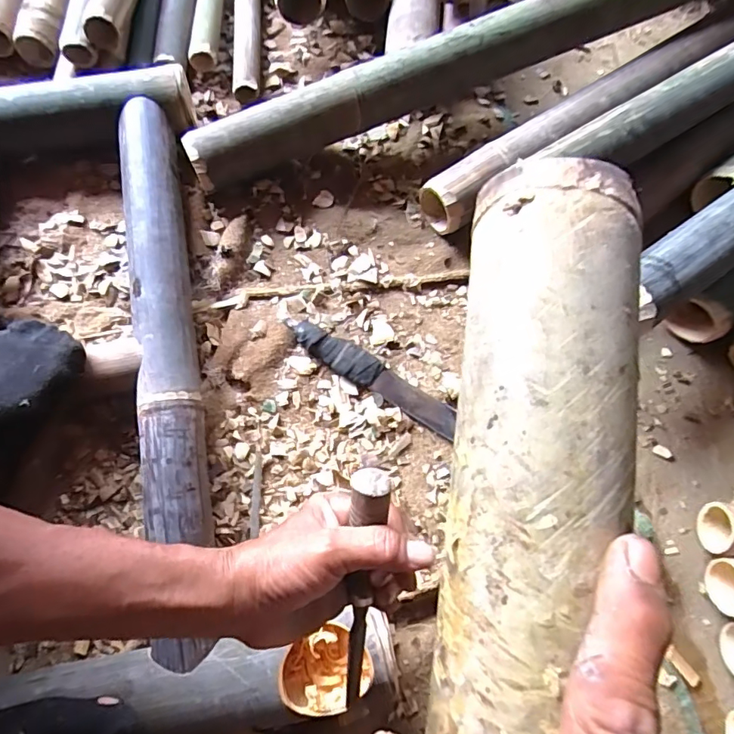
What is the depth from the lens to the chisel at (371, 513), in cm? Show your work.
Opposite edges: (364, 467), (356, 700)
Physical size across the line of sight: about 16.9 cm
Size in pixels = sqrt((364 - 356)^2 + (700 - 467)^2) = 233 px
Focal length: about 500 px
Depth = focal length * physical size / size in pixels = 500 * 16.9 / 233 = 36.3 cm
